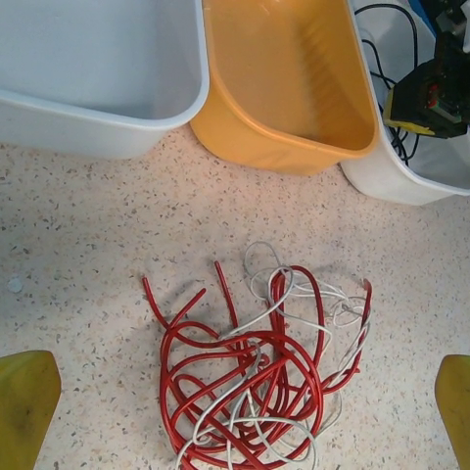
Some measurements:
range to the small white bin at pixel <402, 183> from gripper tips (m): 0.30
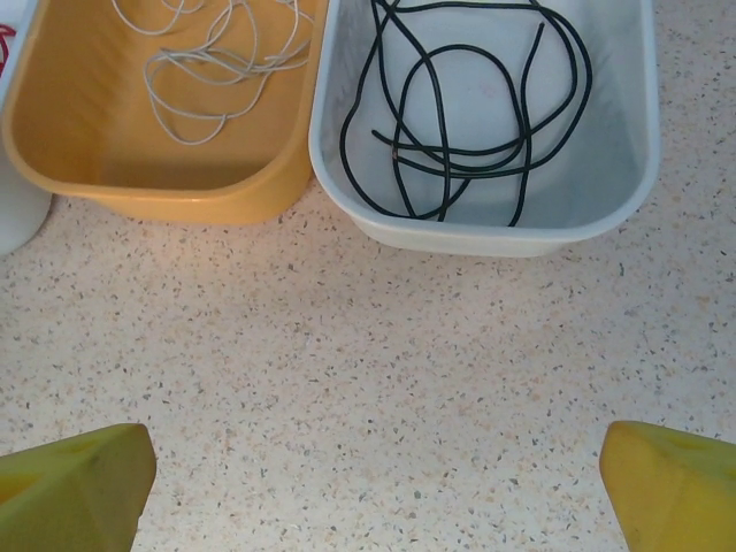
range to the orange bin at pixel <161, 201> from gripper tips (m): 0.18
